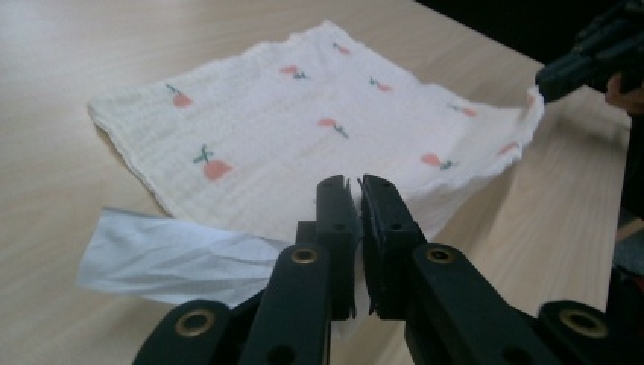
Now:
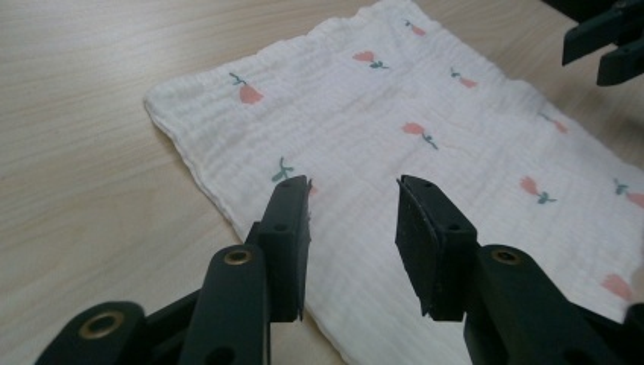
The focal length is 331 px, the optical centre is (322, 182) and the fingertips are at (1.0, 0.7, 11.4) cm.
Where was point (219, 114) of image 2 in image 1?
[152, 114]
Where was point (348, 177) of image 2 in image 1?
[262, 159]
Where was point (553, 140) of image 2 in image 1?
[460, 124]
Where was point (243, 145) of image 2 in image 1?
[172, 137]
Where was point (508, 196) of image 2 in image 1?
[407, 170]
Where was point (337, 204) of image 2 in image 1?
[250, 179]
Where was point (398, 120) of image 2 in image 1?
[315, 117]
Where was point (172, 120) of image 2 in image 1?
[109, 119]
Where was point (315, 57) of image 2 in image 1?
[244, 71]
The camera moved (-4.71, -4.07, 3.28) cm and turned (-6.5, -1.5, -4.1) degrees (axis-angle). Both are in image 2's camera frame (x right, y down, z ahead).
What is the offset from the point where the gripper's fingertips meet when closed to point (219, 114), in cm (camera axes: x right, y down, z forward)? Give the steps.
Same point in image 1: (152, 114)
Lens distortion: small
With the camera's turn undone = (152, 114) rotated by (6.5, 1.5, 4.1) degrees = (164, 63)
Disparity in x = 164 − 219 = -55 px
Pixels from centre = 164 − 322 = -158 px
Depth = (focal length × move right − pixels from centre × move ahead) / disparity = (331 × (-4.71) − (-158) × 3.28) / (-55) = (-1559.01 − (-518.24)) / (-55) = -1040.77 / (-55) = 18.9 cm
Right of the camera = (x − centre x) × depth / focal length = (219 − 322) × 18.9 / 331 = -5.9 cm
Down from the camera = (y − centre y) × depth / focal length = (114 − 182) × 18.9 / 331 = -3.9 cm
Offset = (right, down, depth) − fingertips = (-5.9, -3.9, 18.9) − (1.0, 0.7, 11.4) = (-6.9, -4.6, 7.5) cm
Between the fingers? no
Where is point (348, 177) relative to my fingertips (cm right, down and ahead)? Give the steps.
Same point in image 1: (262, 159)
Lens distortion: small
With the camera's turn undone = (262, 159) rotated by (6.5, 1.5, 4.1) degrees = (273, 117)
Disparity in x = 273 − 348 = -75 px
Pixels from centre = 273 − 322 = -49 px
Depth = (focal length × move right − pixels from centre × move ahead) / disparity = (331 × (-4.71) − (-49) × 3.28) / (-75) = (-1559.01 − (-160.72)) / (-75) = -1398.29 / (-75) = 18.6 cm
Right of the camera = (x − centre x) × depth / focal length = (348 − 322) × 18.6 / 331 = 1.5 cm
Down from the camera = (y − centre y) × depth / focal length = (177 − 182) × 18.6 / 331 = -0.3 cm
Offset = (right, down, depth) − fingertips = (1.5, -0.3, 18.6) − (1.0, 0.7, 11.4) = (0.5, -1.0, 7.2) cm
Between the fingers? no
